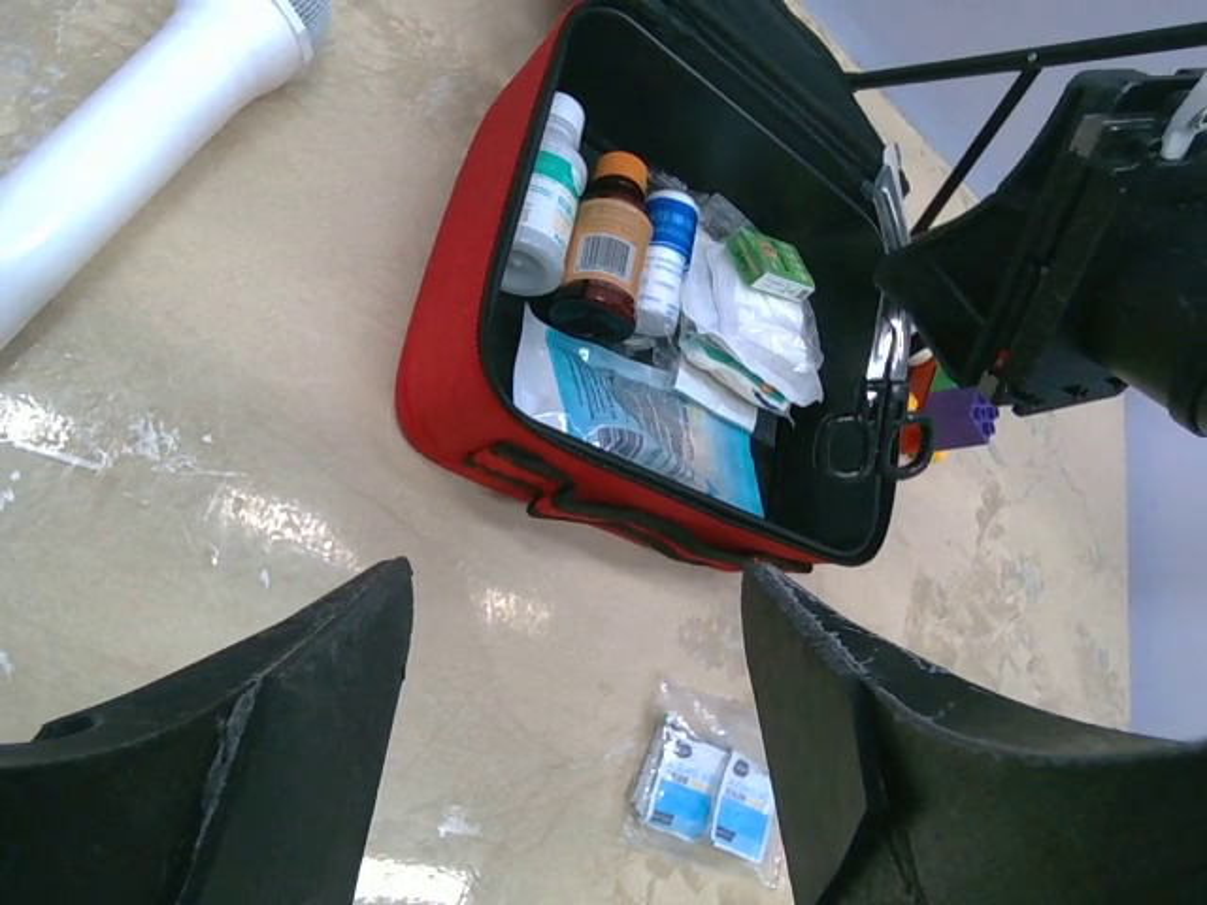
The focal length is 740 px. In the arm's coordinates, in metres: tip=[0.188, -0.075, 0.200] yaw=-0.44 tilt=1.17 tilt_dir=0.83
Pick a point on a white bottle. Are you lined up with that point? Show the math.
White bottle: pixel (534, 274)
Where the gripper would land, going straight down: (324, 606)
Error right in the picture ≈ 0.075 m
Error up in the picture ≈ 0.156 m
Picture right, in the arm's axes = (cos(yaw), sin(yaw)) = (cos(-0.44), sin(-0.44)) = (0.905, -0.426)
Picture up, in the arm's axes = (-sin(yaw), cos(yaw)) = (0.426, 0.905)
Move = error right · picture right + error up · picture up = 0.075 · (0.905, -0.426) + 0.156 · (0.426, 0.905) = (0.134, 0.109) m
New position = tip + move = (0.188, -0.075) + (0.134, 0.109) = (0.322, 0.034) m
Length of the move = √(0.134² + 0.109²) = 0.173 m
Lined up (within 0.02 m)? 0.173 ≥ 0.02, so no
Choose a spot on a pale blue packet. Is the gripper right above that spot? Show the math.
Pale blue packet: pixel (600, 396)
Where the gripper would land, going straight down: (324, 606)
Error right in the picture ≈ 0.112 m
Error up in the picture ≈ 0.102 m
Picture right, in the arm's axes = (cos(yaw), sin(yaw)) = (cos(-0.44), sin(-0.44)) = (0.905, -0.426)
Picture up, in the arm's axes = (-sin(yaw), cos(yaw)) = (0.426, 0.905)
Move = error right · picture right + error up · picture up = 0.112 · (0.905, -0.426) + 0.102 · (0.426, 0.905) = (0.145, 0.045) m
New position = tip + move = (0.188, -0.075) + (0.145, 0.045) = (0.333, -0.030) m
Length of the move = √(0.145² + 0.045²) = 0.152 m
Lined up (within 0.02 m)? 0.152 ≥ 0.02, so no
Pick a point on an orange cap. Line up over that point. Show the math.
Orange cap: pixel (613, 164)
Where the gripper would land, going straight down: (324, 606)
Error right in the picture ≈ 0.116 m
Error up in the picture ≈ 0.228 m
Picture right, in the arm's axes = (cos(yaw), sin(yaw)) = (cos(-0.44), sin(-0.44)) = (0.905, -0.426)
Picture up, in the arm's axes = (-sin(yaw), cos(yaw)) = (0.426, 0.905)
Move = error right · picture right + error up · picture up = 0.116 · (0.905, -0.426) + 0.228 · (0.426, 0.905) = (0.202, 0.157) m
New position = tip + move = (0.188, -0.075) + (0.202, 0.157) = (0.390, 0.082) m
Length of the move = √(0.202² + 0.157²) = 0.256 m
Lined up to begin with (within 0.02 m)? 0.256 ≥ 0.02, so no
